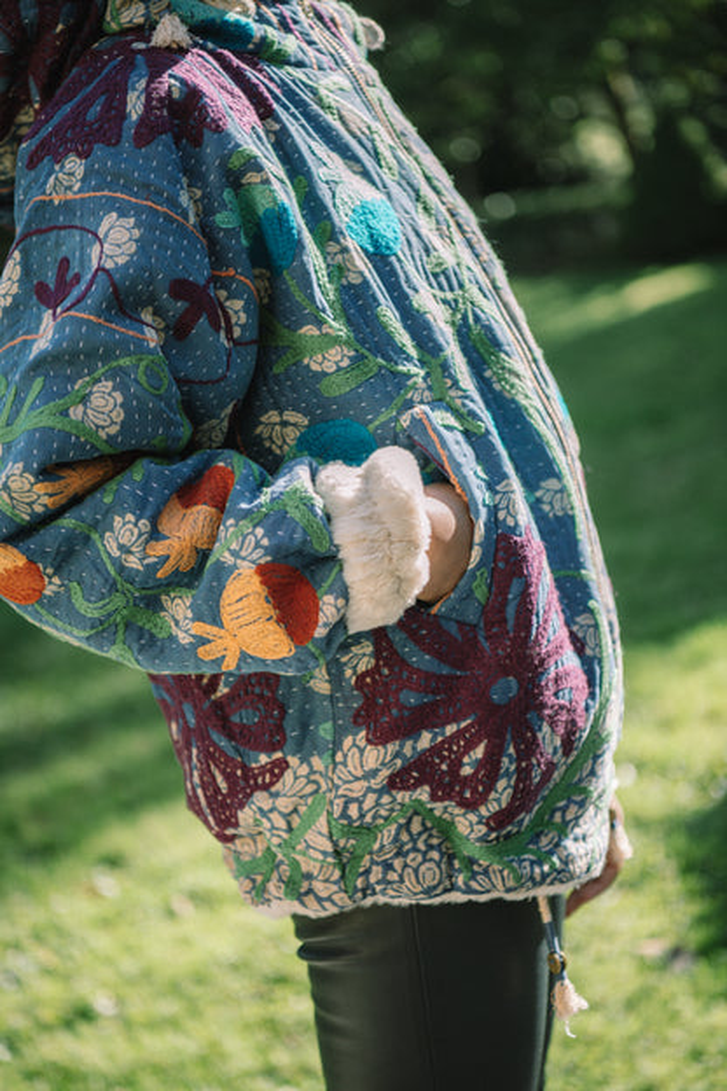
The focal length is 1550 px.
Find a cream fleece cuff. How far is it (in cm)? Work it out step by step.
Location: (378, 534)
Opposite edges: (374, 451), (385, 623)
Apparent size = sqrt((385 - 374)^2 + (623 - 451)^2) = 172 px
Physical size ≈ 11.7 cm
Distance = focal length * physical size / apparent size = 1550 * 11.7 / 172 = 105.4 cm
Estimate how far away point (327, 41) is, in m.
1.22
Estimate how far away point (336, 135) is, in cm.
117.9
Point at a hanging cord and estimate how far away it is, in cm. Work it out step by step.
Location: (558, 972)
Opposite edges: (542, 896), (574, 1037)
Apparent size = sqrt((574 - 542)^2 + (1037 - 896)^2) = 145 px
Physical size ≈ 11.9 cm
Distance = focal length * physical size / apparent size = 1550 * 11.9 / 145 = 127.2 cm
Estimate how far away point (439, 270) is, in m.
1.20
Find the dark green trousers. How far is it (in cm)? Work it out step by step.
Location: (430, 997)
Opposite edges: (311, 990), (549, 1004)
Apparent size = sqrt((549 - 311)^2 + (1004 - 990)^2) = 238 px
Physical size ≈ 19.0 cm
Distance = focal length * physical size / apparent size = 1550 * 19.0 / 238 = 123.7 cm
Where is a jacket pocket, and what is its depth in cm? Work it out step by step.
Location: (470, 488)
Opposite edges: (439, 403), (477, 621)
Apparent size = sqrt((477 - 439)^2 + (621 - 403)^2) = 221 px
Physical size ≈ 16.3 cm
Distance = focal length * physical size / apparent size = 1550 * 16.3 / 221 = 114.3 cm
